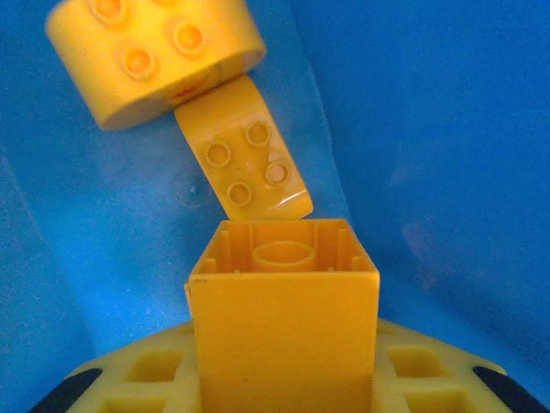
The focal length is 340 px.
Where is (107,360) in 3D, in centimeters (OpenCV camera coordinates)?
(-3.3, 3.0, 6.5)

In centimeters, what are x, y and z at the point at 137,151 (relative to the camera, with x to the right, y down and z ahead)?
(-5.7, -2.3, 13.6)

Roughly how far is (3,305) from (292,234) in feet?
0.31

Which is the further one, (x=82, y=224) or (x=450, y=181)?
(x=82, y=224)

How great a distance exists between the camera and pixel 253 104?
12.4 cm

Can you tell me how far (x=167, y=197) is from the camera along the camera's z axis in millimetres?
140

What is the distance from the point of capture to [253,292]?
0.05m

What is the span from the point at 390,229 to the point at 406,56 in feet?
0.19

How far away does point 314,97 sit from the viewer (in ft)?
0.47

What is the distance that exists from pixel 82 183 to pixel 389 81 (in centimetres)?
12.0

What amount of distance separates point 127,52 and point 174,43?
0.01 m

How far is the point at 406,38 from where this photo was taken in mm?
76

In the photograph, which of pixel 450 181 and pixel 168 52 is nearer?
pixel 450 181

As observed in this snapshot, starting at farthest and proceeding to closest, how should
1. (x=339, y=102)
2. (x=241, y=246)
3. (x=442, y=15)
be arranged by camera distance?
(x=339, y=102) > (x=241, y=246) > (x=442, y=15)

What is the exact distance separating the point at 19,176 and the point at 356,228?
0.456 feet

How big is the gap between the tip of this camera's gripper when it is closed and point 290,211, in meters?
0.05

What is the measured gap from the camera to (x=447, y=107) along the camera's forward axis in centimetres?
7.0

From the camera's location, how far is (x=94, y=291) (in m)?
0.14

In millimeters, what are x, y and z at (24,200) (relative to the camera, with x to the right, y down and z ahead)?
(-100, -2, 131)

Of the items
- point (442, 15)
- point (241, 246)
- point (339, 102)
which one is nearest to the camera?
point (442, 15)

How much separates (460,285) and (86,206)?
136 mm

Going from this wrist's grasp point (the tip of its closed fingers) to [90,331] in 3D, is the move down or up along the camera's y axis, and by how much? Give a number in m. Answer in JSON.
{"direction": "down", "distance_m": 0.019}

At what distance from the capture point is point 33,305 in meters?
0.12

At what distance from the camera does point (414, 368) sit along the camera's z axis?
0.06m

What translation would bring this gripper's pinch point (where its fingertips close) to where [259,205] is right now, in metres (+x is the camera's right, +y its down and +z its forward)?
(-0.009, -0.036, 0.034)

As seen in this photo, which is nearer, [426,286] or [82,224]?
[426,286]

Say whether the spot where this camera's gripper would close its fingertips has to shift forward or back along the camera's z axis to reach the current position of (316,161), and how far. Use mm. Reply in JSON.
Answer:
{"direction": "forward", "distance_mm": 54}
